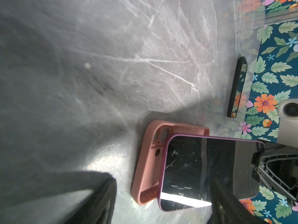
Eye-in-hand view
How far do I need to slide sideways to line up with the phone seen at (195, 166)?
Right 0.035 m.
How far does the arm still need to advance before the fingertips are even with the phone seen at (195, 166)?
0.033 m.
